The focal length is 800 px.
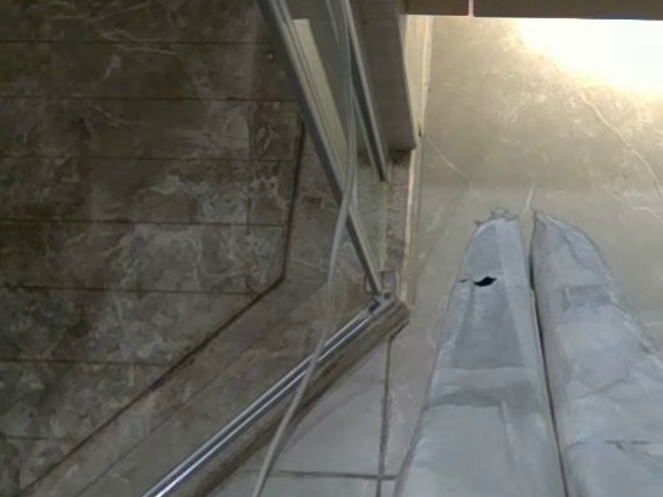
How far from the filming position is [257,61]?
0.970 m

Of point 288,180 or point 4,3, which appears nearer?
point 288,180

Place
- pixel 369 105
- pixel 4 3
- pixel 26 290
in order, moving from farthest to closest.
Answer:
pixel 4 3 > pixel 26 290 > pixel 369 105

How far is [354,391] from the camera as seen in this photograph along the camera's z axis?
2.634 feet

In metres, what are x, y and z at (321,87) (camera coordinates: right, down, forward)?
(-0.005, -0.096, 0.483)

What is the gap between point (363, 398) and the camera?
2.619ft

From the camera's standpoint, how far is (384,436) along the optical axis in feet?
2.553

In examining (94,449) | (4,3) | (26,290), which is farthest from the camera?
(4,3)

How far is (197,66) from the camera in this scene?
97.6 centimetres

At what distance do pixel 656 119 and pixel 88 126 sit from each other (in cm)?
64.9

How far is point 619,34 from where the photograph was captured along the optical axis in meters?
0.924

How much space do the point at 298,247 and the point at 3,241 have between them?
1.022 ft

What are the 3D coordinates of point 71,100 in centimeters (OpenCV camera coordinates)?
(-29.5, -16.9, 97.5)

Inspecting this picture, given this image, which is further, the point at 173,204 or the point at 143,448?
the point at 173,204

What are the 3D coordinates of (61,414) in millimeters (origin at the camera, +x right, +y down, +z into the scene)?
(-258, 162, 809)

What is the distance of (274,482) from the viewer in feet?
2.539

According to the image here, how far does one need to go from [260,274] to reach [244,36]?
0.313 m

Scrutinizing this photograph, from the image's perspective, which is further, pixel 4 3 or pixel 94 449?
pixel 4 3

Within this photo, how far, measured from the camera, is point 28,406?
81.8 centimetres

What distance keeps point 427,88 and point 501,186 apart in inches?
5.98

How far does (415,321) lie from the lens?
82.7 centimetres

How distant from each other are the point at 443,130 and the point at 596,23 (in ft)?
0.764

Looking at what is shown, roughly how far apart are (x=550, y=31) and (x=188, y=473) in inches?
25.29
